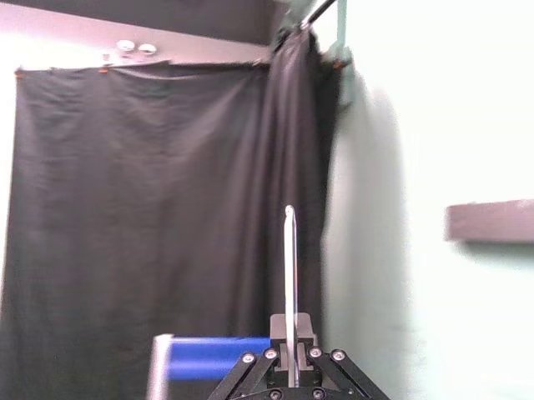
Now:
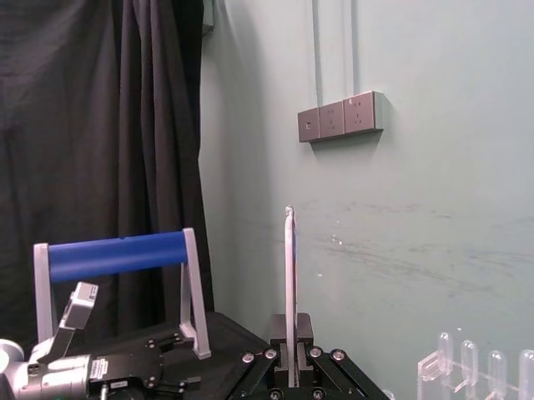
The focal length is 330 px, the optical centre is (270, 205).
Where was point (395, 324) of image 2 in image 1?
out of view
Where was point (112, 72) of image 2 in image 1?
[250, 151]
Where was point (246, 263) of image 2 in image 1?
[367, 361]
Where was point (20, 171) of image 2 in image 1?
[166, 237]
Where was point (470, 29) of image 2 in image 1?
out of view
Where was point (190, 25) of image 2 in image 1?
[326, 107]
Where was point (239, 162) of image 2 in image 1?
[367, 246]
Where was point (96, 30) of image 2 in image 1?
[242, 115]
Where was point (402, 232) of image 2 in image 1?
out of view
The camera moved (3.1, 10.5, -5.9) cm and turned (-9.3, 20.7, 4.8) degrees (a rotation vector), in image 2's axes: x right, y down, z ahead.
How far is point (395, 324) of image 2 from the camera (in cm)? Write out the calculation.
Same point in image 1: out of view, so can't triangulate
Estimated depth ≈ 80.0 cm
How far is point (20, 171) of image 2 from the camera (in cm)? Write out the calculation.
Same point in image 1: (166, 237)
Lens distortion: small
Corrected for the turn = (166, 237) rotated by (9.3, -20.7, -4.8) degrees = (13, 200)
Parallax in y = 200 - 171 = 29 px
Pixels from centre = 200 - 205 = -5 px
Depth = (focal length * move down - pixels from centre * move ahead) / parallax = (330 * 10.5 - (-5) * (-5.9)) / 29 = (3465 - 29.5) / 29 = 3435.5 / 29 = 118.5 cm
